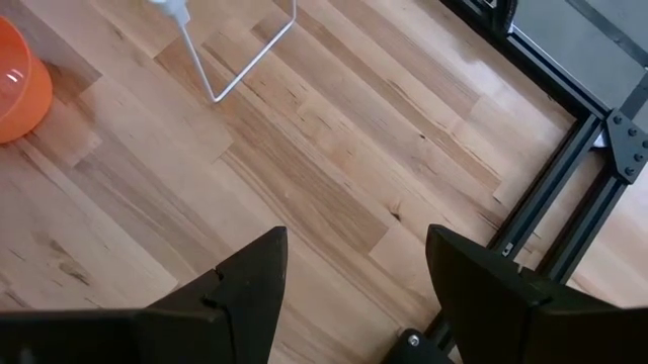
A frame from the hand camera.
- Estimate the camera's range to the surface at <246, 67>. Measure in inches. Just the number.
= 13.1
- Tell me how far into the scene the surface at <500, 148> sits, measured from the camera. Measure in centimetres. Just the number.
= 35.5
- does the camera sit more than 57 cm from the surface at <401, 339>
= Nope.
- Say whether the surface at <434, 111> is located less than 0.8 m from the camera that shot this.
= Yep.
